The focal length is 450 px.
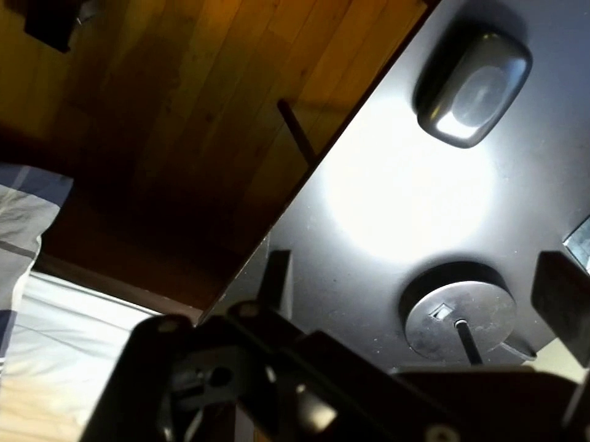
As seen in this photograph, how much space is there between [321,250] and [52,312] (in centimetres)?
43.4

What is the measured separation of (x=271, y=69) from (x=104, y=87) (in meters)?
0.373

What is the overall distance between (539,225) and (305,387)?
416 mm

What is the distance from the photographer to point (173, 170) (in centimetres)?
115.6

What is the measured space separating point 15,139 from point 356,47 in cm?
82.4

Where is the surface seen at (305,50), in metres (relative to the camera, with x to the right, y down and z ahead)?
(0.023, -0.376, 0.992)

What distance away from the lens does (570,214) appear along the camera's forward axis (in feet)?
1.379

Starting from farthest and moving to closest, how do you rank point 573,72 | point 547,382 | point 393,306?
point 393,306
point 573,72
point 547,382

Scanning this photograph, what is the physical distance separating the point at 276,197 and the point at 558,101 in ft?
2.926

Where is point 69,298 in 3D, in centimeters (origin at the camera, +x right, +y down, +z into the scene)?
(-32.5, 11.2, 67.9)

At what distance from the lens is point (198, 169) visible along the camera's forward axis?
1156 millimetres

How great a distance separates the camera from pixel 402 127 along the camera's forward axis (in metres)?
0.374

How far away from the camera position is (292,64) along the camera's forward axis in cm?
100.9

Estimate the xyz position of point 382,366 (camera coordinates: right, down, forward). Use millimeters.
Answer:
(107, 177, 541)

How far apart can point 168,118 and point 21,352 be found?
0.624 m

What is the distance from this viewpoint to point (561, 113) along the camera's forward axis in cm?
36.5

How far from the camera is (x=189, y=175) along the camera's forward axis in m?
1.164

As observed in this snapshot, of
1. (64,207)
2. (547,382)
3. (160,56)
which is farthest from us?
(160,56)

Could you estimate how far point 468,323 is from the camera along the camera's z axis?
45.5cm

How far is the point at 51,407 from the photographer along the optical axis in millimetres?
628

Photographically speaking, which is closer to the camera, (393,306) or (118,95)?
(393,306)

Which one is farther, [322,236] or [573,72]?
[322,236]

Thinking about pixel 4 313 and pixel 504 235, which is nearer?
pixel 504 235
